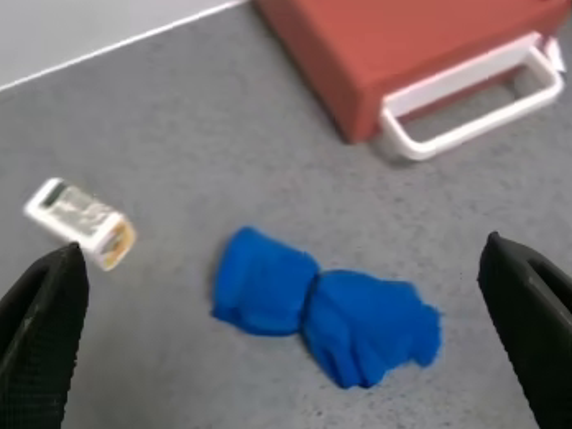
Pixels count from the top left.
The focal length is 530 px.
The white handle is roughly 0.060 m across.
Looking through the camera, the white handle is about 0.447 m away.
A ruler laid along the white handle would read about 0.154 m.
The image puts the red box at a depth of 0.431 m.
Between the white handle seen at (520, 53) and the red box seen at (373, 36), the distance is 0.130 m.
